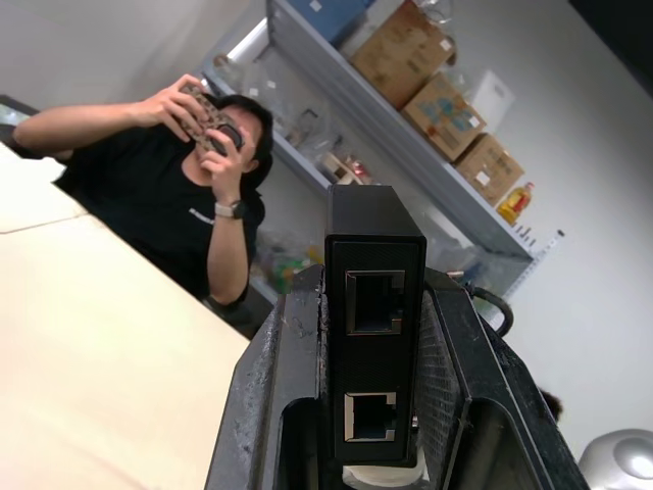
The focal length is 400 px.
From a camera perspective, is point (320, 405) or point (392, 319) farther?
point (392, 319)

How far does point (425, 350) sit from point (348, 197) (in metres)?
0.04

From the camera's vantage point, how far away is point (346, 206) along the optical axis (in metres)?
0.10

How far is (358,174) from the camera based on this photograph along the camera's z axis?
5.622 feet

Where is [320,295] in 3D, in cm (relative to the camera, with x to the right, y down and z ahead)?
(-0.1, 1.0, 8.1)

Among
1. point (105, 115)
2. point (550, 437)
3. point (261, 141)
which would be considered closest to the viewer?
point (550, 437)

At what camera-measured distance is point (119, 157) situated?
35.35 inches

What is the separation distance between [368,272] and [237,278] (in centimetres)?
87.0

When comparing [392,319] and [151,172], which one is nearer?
[392,319]

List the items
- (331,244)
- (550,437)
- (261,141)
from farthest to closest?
1. (261,141)
2. (331,244)
3. (550,437)

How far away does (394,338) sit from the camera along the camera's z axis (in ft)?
0.28

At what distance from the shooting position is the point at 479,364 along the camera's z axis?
0.211ft

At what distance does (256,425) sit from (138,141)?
998mm

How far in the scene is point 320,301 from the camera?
0.08 meters

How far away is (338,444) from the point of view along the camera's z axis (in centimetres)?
9.1

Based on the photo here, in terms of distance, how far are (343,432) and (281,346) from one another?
0.04 m

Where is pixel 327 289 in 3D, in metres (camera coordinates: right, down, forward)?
(0.000, 0.009, 0.083)

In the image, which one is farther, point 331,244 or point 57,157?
point 57,157

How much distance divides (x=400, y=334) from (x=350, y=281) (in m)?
0.02

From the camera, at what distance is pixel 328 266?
82 millimetres

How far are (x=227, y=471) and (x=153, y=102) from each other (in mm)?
816

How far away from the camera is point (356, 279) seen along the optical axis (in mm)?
82

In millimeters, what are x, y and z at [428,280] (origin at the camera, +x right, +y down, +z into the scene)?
(22, 7, 87)
